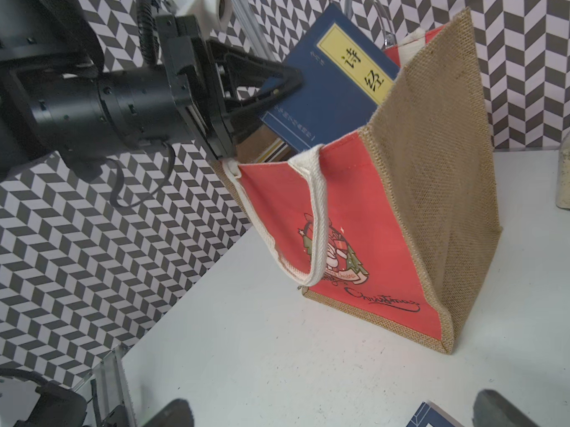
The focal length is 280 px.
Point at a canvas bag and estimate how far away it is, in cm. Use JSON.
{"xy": [374, 215], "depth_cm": 21.8}
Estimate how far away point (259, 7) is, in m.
0.697
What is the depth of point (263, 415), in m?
0.348
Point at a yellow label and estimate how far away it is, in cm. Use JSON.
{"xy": [337, 46], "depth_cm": 27.2}
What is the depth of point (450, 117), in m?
0.239
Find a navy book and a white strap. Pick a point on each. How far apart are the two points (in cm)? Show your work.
Navy book: pixel (349, 70), depth ≈ 27.3 cm
White strap: pixel (304, 163), depth ≈ 20.4 cm
Difference across the image ≈ 11.2 cm
Depth difference = 27.3 - 20.4 = 6.9 cm
Distance = sqrt(difference across the image^2 + depth difference^2) = sqrt(11.2^2 + 6.9^2) = 13.2 cm
